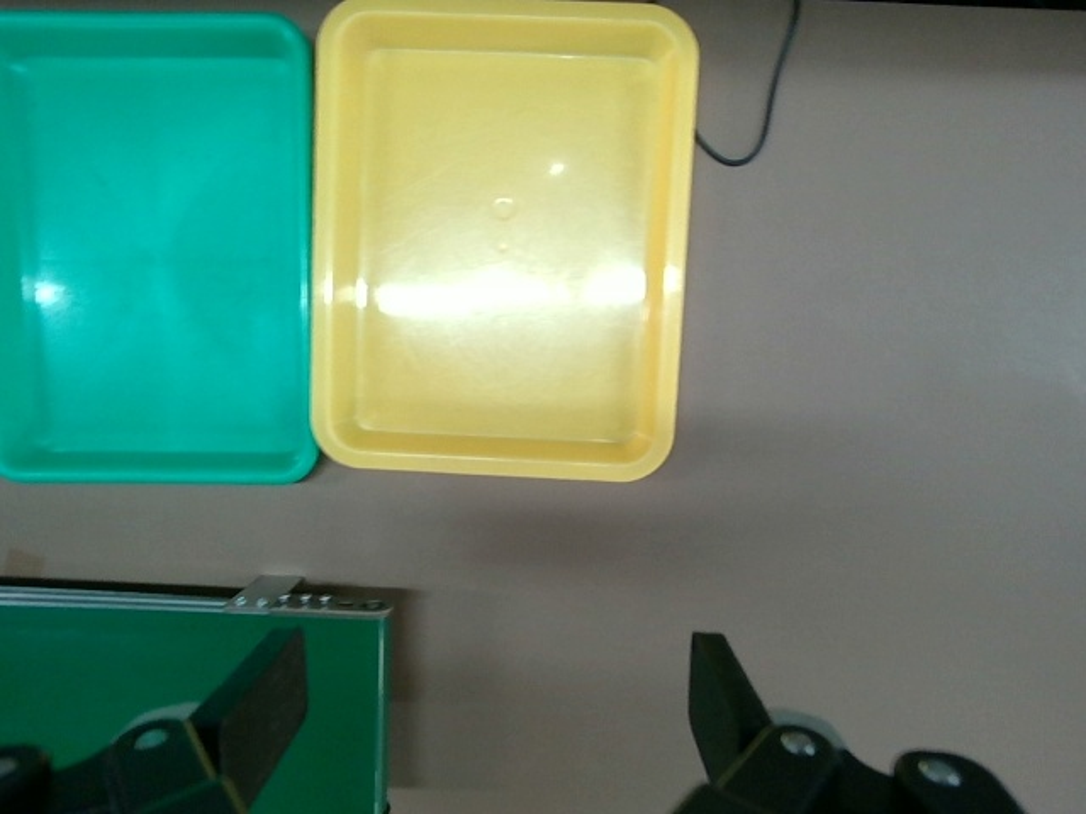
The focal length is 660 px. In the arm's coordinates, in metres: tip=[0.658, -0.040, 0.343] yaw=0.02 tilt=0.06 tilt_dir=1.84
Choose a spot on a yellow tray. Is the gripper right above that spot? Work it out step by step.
Yellow tray: pixel (506, 139)
Going straight down, the gripper lands at: (535, 466)
Gap right in the image ≈ -0.018 m
Gap up in the image ≈ 0.241 m
Image right, in the arm's axes = (cos(yaw), sin(yaw)) = (cos(0.02), sin(0.02)) = (1.000, 0.020)
Image up, in the arm's axes = (-sin(yaw), cos(yaw)) = (-0.020, 1.000)
Move = gap right × image right + gap up × image up = -0.018 × (1.000, 0.020) + 0.241 × (-0.020, 1.000) = (-0.023, 0.241) m
Goal = tip + move = (0.658, -0.040) + (-0.023, 0.241) = (0.635, 0.201) m
Distance to move = √((-0.023)² + 0.241²) = 0.242 m
Lined up (within 0.02 m)? 0.242 ≥ 0.02, so no
